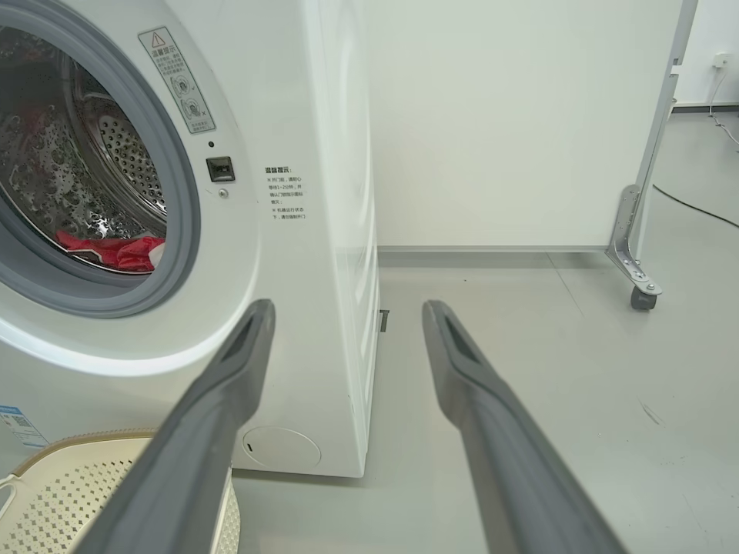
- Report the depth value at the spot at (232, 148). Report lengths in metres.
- 0.310 m
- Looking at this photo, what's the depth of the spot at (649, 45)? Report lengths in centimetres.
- 74.0 cm
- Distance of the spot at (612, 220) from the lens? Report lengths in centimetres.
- 92.6 cm
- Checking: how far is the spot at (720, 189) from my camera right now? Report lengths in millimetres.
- 1435 mm
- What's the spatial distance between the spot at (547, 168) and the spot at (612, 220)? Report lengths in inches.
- 8.2 in
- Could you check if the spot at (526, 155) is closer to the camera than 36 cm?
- no
